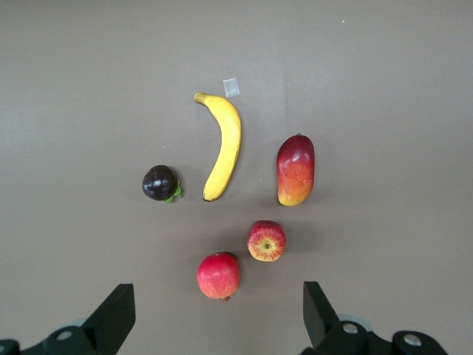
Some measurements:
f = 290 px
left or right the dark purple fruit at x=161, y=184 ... left
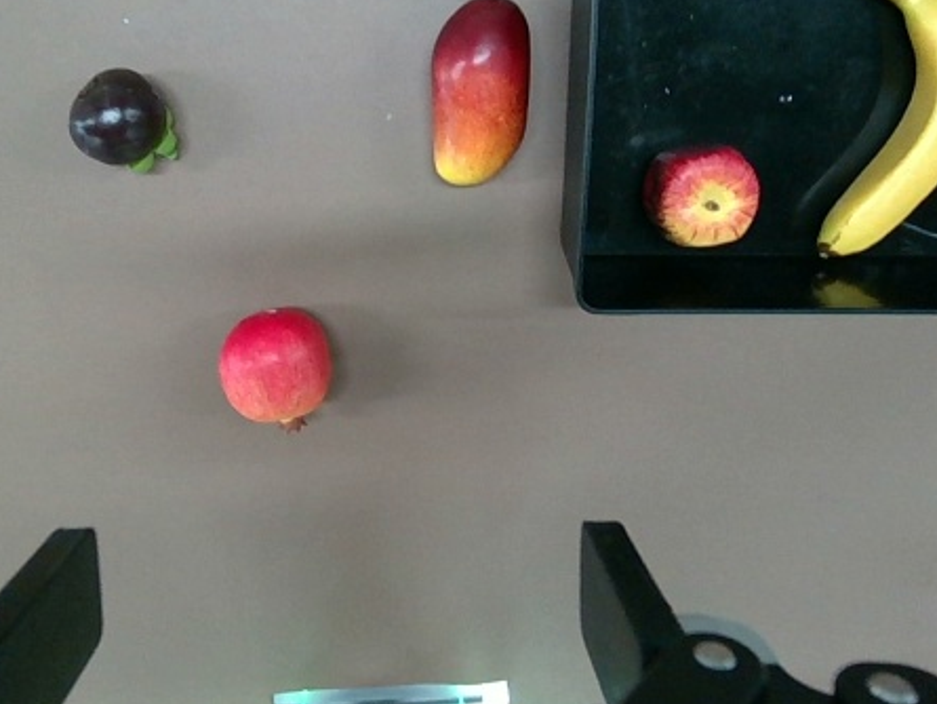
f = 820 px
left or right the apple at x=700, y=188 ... right
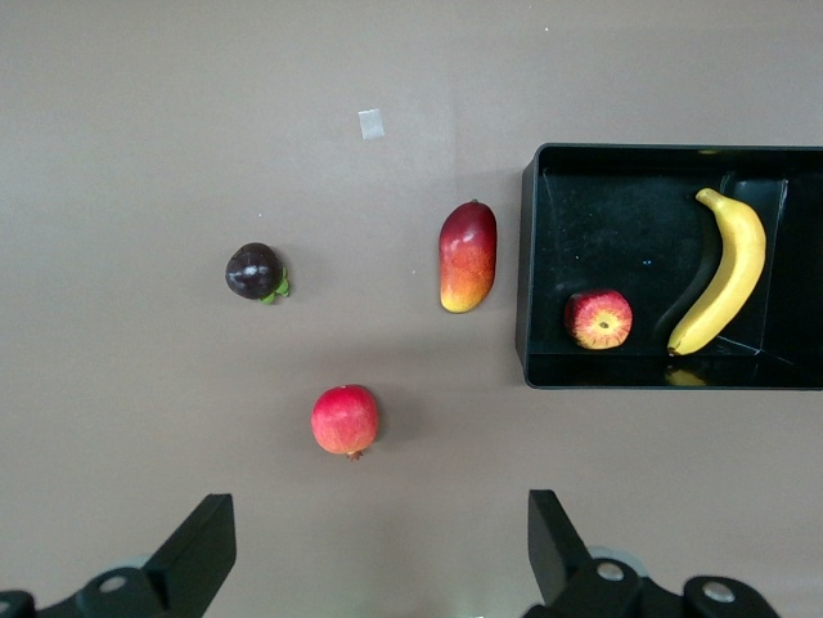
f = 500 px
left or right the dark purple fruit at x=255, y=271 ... left
